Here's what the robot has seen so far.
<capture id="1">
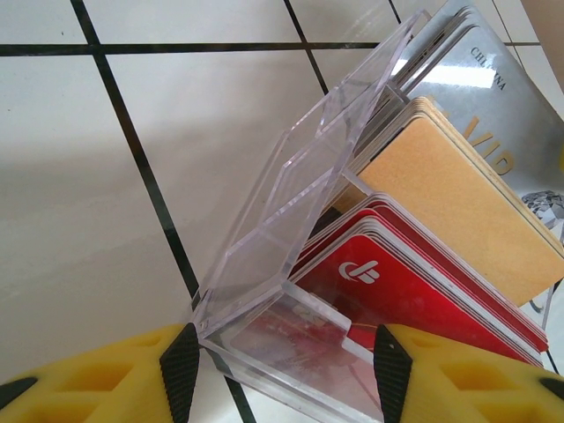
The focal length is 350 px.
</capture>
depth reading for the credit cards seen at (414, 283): 9.1 cm
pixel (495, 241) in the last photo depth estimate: 11.3 cm
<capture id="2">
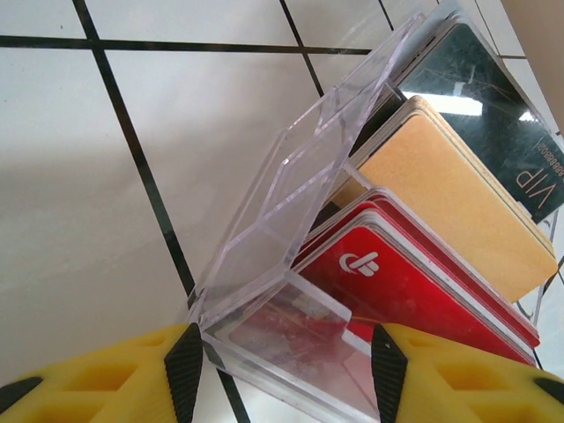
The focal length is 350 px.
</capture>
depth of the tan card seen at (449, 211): 11.0 cm
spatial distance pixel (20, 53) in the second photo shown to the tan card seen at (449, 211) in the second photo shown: 13.8 cm
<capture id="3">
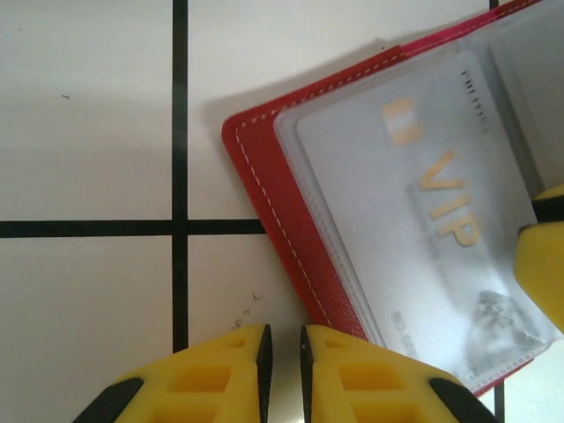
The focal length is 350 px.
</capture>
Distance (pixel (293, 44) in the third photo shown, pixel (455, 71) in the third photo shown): 4.5 cm
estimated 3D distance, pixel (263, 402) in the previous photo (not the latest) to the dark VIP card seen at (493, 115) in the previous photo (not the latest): 12.4 cm
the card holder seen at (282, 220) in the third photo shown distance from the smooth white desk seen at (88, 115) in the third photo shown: 5.5 cm
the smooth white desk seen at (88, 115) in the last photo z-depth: 8.5 cm
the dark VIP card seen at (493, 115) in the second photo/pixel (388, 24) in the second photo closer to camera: the dark VIP card seen at (493, 115) in the second photo
